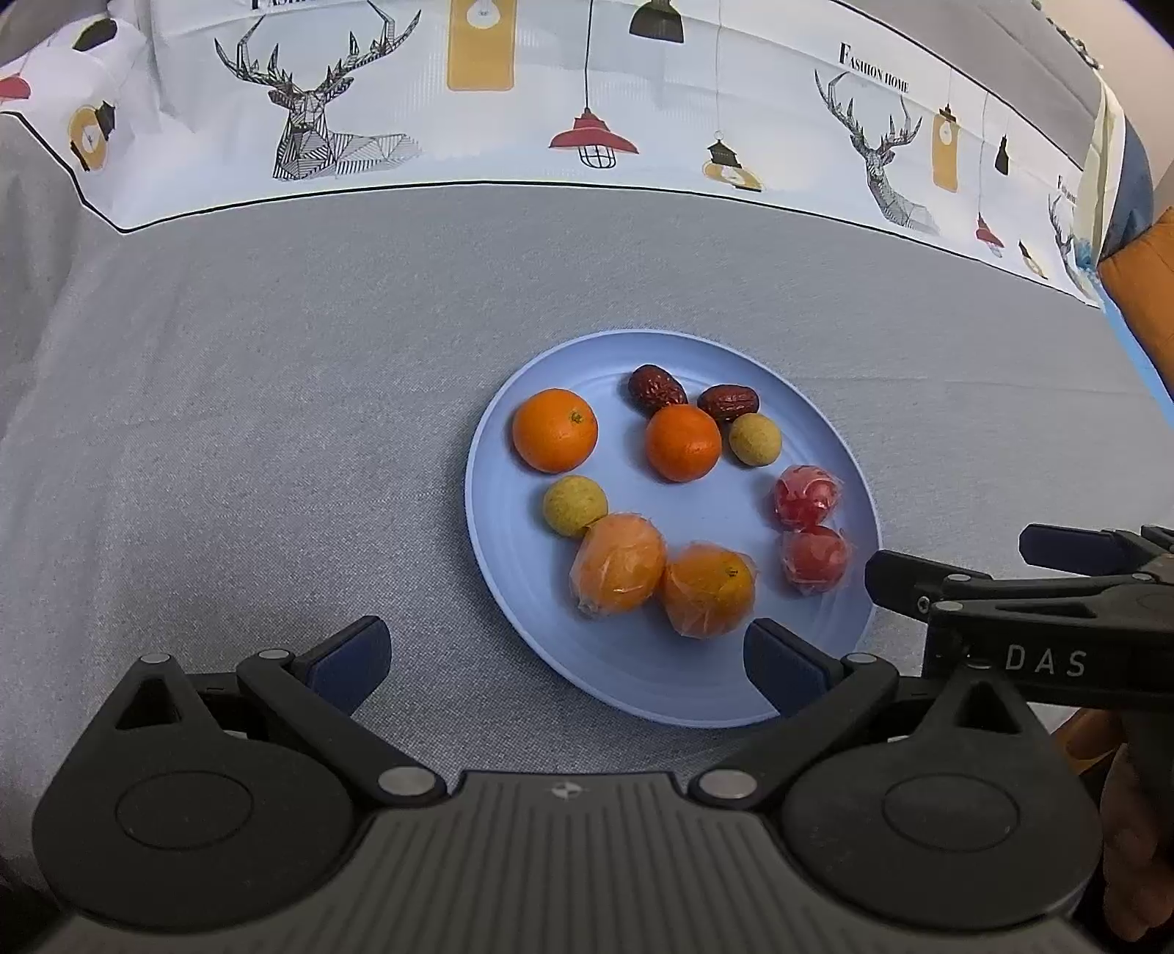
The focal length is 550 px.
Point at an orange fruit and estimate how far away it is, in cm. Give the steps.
Position in the image: (556, 432)
Opposite edges: (516, 450), (593, 411)
Size in pixels = √((593 − 516)² + (450 − 411)²) = 86 px
Real size ≈ 3.8 cm
Distance = focal length × real size ÷ size in pixels = 550 × 3.8 ÷ 86 = 24.3 cm
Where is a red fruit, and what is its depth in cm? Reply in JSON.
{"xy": [805, 492], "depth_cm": 24.5}
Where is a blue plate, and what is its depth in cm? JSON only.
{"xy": [629, 660], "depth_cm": 21.3}
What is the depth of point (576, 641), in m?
0.214
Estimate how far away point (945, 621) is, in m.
0.099
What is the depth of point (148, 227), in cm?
29.6
